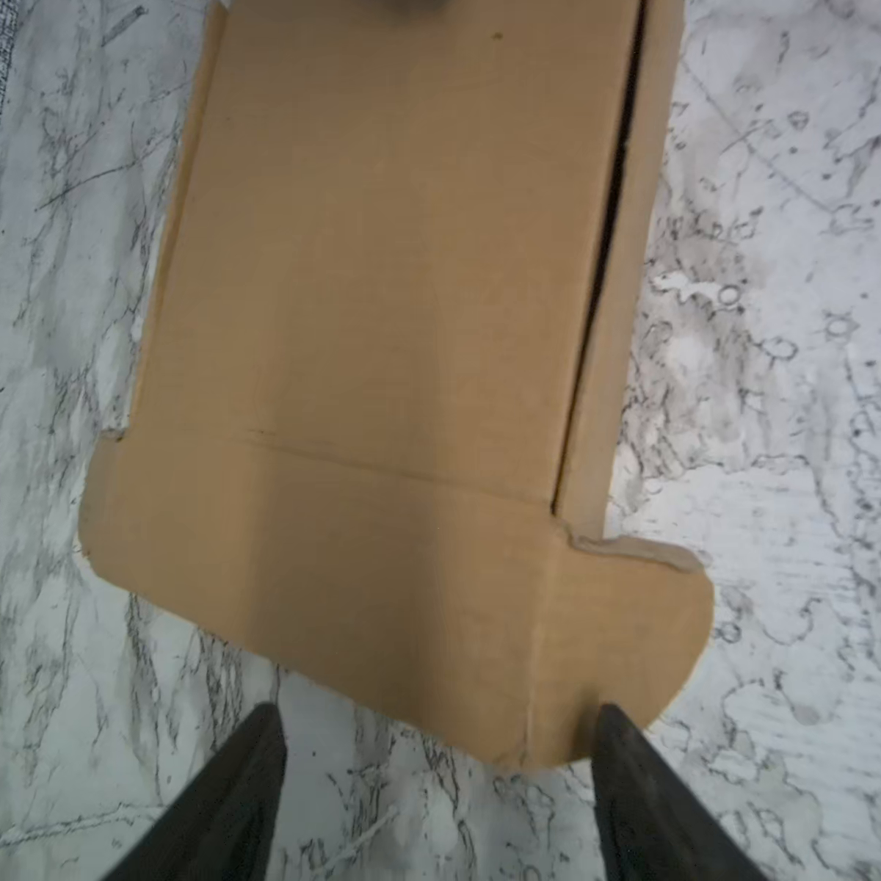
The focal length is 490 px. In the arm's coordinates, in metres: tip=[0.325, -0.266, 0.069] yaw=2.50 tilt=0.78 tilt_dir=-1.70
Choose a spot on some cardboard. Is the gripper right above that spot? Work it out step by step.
Cardboard: pixel (348, 487)
Spot straight below the gripper: (436, 721)
Gap right in the image: about -0.020 m
Gap up in the image: about 0.045 m
Image right, in the arm's axes = (cos(yaw), sin(yaw)) = (cos(2.50), sin(2.50)) = (-0.801, 0.598)
Image up, in the arm's axes = (-sin(yaw), cos(yaw)) = (-0.598, -0.801)
Move = gap right * image right + gap up * image up = -0.020 * (-0.801, 0.598) + 0.045 * (-0.598, -0.801) = (-0.011, -0.048) m
New position = tip + move = (0.325, -0.266) + (-0.011, -0.048) = (0.314, -0.314) m
Length of the move = sqrt((-0.011)^2 + (-0.048)^2) = 0.049 m
Lined up (within 0.02 m)? 0.049 >= 0.02, so no
